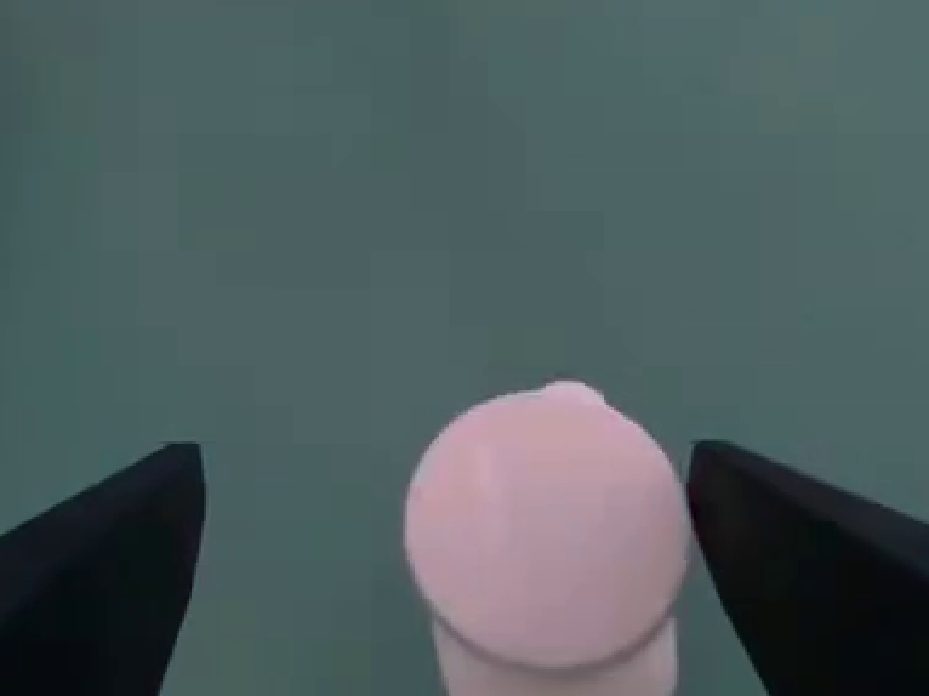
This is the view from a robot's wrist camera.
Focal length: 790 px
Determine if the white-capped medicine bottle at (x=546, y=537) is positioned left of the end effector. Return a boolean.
false
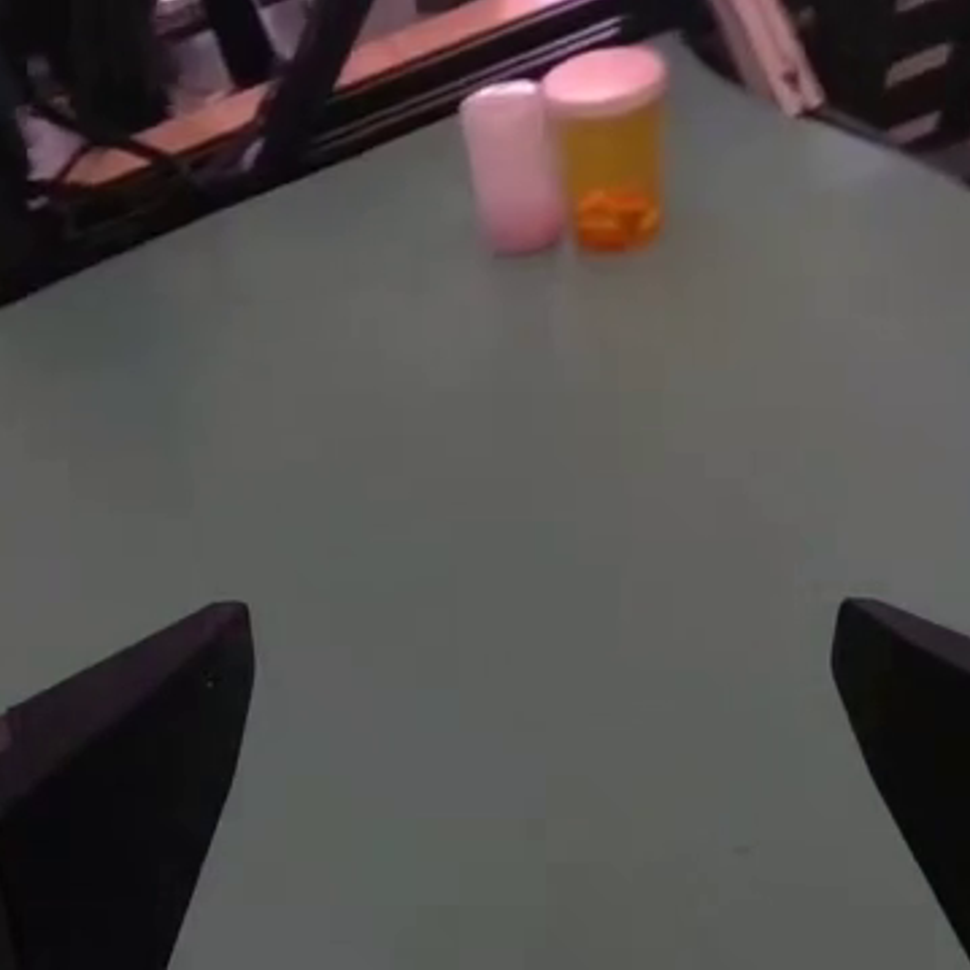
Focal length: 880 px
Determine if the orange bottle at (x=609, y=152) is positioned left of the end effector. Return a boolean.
false
